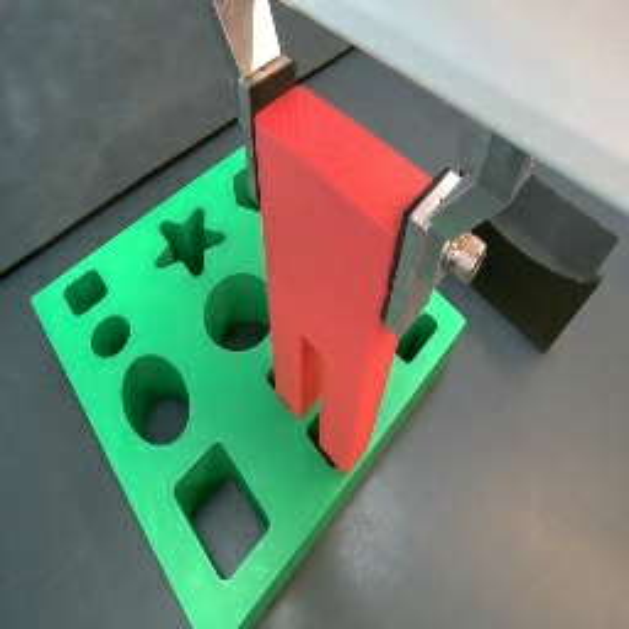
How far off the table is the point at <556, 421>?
0 centimeters
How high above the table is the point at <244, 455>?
5 centimeters
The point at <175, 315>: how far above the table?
5 centimeters
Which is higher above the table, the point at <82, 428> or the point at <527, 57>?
the point at <527, 57>
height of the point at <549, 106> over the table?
25 centimeters
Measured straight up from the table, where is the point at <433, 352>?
5 centimeters
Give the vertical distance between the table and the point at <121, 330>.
4 centimeters
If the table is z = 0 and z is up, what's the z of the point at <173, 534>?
5 centimeters
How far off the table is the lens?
28 centimeters
